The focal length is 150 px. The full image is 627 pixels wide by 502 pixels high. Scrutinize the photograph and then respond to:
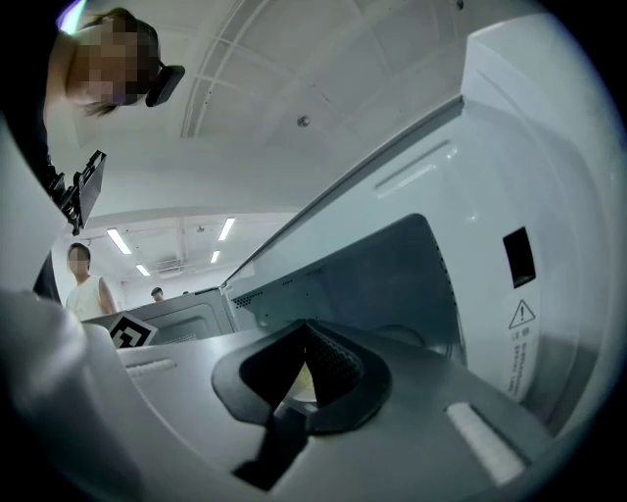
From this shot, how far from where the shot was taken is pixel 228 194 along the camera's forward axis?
70.92 inches

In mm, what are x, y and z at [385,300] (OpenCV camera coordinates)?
(163, 111, 291)

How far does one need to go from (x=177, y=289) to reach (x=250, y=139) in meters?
5.886

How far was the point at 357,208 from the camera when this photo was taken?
0.069 metres

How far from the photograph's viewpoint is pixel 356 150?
342.1 cm

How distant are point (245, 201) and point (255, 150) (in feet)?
3.834

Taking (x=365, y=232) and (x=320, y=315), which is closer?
(x=365, y=232)

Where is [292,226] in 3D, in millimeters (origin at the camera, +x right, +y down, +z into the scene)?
(-12, -15, 101)

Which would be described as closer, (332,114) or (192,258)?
(332,114)

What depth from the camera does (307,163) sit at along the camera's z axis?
318.8cm

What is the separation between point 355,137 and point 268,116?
2.110 m

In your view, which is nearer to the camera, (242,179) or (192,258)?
(242,179)

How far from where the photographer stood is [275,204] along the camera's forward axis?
2310 mm

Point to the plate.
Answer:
(301, 385)

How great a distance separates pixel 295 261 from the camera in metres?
0.105

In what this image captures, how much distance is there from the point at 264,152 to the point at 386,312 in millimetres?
3073

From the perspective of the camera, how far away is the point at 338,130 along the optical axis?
2723 millimetres

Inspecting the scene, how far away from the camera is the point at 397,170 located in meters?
0.054
